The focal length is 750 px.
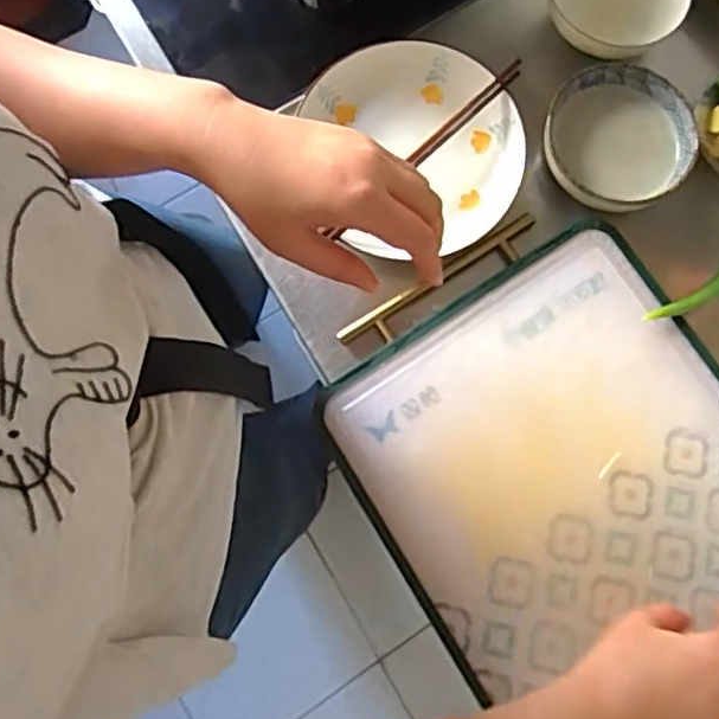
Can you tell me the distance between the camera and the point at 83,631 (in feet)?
0.973

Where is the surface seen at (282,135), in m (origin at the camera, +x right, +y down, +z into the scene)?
(-0.038, -0.117, 0.371)

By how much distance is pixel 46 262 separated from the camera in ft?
1.006

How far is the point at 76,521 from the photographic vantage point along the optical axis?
28.2 centimetres

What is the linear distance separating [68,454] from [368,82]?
0.488 meters

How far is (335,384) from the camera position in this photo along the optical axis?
2.073ft

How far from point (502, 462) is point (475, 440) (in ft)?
0.090

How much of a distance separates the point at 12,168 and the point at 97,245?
6.4cm

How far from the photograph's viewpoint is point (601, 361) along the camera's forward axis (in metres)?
0.612

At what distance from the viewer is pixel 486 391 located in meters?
0.618

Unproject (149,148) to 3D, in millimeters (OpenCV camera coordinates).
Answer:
(-105, -111, 378)

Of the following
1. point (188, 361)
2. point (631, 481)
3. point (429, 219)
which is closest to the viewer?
point (429, 219)

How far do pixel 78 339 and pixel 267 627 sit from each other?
117.7 centimetres

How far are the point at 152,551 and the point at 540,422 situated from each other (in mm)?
318

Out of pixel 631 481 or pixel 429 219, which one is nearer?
pixel 429 219

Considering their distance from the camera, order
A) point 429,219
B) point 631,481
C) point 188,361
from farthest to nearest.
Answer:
point 631,481
point 188,361
point 429,219

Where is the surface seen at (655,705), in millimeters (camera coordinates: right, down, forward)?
(167, 184, 445)

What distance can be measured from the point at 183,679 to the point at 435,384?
26.5 centimetres

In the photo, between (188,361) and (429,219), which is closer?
(429,219)

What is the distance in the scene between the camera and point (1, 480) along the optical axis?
0.262m

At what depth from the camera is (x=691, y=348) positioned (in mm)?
611

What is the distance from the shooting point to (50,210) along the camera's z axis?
0.310 m
